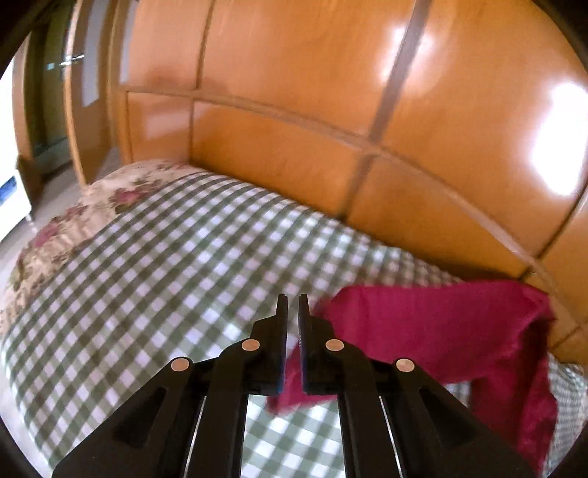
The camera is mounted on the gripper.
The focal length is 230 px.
From the camera, pixel (350, 173) is more distant than pixel (240, 299) by 14 cm.
Pixel (415, 386) is at a depth of 5 cm.
Comparing pixel (474, 137) and pixel (222, 63), the smaller distance from the camera belongs to pixel (474, 137).
